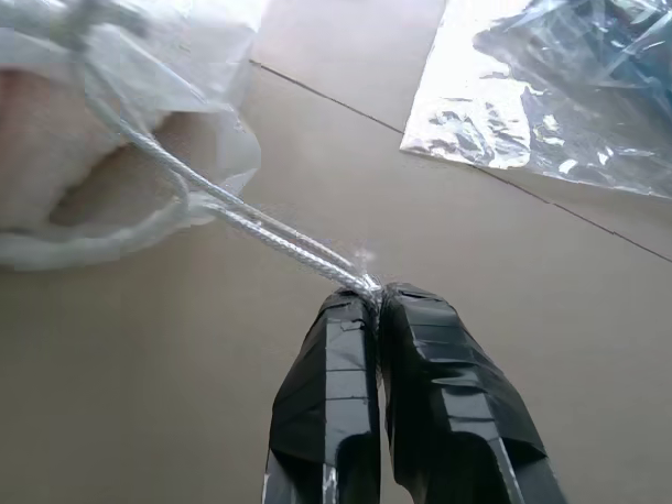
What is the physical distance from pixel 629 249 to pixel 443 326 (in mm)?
204

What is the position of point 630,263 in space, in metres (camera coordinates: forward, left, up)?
(0.222, -0.149, -0.006)

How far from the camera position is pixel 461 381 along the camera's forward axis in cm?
6.2

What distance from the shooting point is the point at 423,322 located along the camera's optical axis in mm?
73

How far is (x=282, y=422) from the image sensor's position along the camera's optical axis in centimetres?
6.0

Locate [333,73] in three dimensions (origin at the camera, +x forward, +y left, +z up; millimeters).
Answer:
(253, 2, 104)

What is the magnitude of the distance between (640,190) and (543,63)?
104mm

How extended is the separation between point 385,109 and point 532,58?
11.9 centimetres

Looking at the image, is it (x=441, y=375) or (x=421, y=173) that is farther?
(x=421, y=173)

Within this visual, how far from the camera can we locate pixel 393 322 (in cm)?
7.9

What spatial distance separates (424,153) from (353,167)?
0.043m

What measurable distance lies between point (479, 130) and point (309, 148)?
10.2 centimetres

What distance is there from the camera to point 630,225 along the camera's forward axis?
23.3 cm

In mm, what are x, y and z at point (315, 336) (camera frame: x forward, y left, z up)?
(75, 4, -15)

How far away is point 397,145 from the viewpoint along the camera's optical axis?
23.6cm

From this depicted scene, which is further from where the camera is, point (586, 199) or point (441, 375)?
point (586, 199)

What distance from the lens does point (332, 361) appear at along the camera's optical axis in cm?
6.6

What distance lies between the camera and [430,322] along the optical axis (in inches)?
2.87

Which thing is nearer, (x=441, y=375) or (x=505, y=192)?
(x=441, y=375)

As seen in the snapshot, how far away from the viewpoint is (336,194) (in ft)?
0.688

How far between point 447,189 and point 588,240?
7.7 cm
